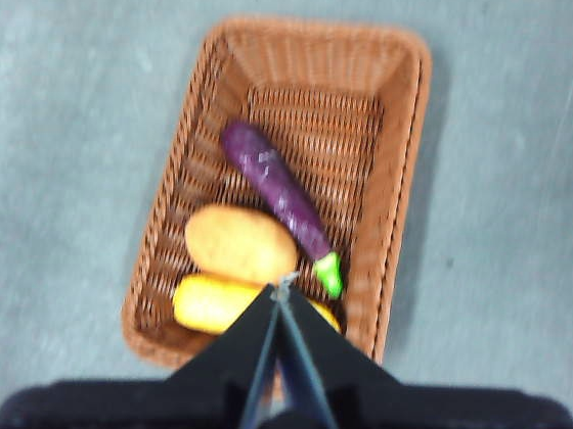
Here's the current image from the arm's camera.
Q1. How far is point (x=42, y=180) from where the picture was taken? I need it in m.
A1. 0.460 metres.

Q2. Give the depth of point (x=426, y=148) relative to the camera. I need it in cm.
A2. 41.2 centimetres.

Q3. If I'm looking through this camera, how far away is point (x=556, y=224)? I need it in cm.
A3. 38.0 centimetres.

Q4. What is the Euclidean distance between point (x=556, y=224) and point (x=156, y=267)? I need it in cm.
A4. 32.5 centimetres.

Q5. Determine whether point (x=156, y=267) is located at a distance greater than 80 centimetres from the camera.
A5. No.

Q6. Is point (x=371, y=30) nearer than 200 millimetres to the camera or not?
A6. No.

